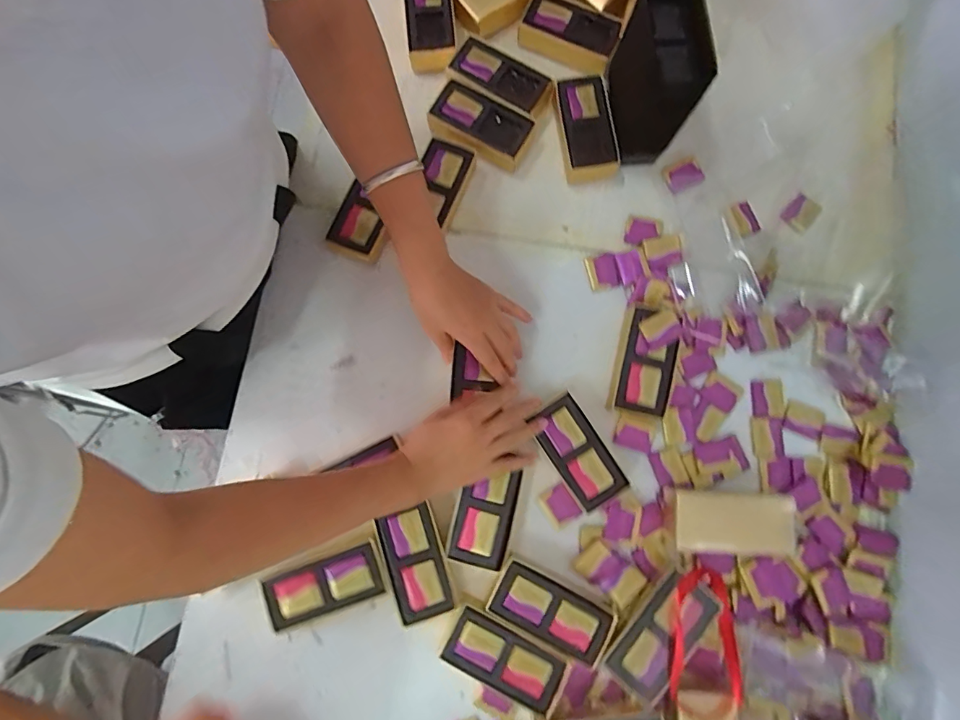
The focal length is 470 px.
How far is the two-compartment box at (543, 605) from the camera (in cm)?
45.9
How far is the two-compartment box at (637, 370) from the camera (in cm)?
50.0
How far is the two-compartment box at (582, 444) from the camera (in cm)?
48.2
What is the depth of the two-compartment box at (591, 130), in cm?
54.6
